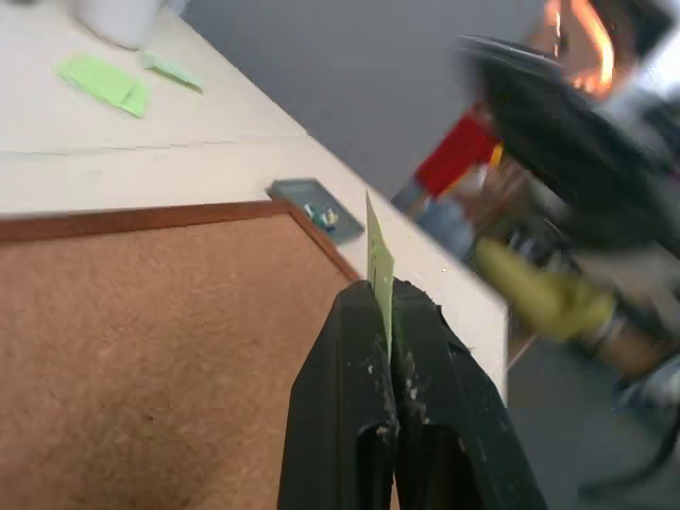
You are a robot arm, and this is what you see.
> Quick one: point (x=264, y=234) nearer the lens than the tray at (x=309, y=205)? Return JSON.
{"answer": true}
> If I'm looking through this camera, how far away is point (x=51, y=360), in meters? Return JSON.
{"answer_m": 0.183}
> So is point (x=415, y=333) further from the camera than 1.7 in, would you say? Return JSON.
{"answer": true}
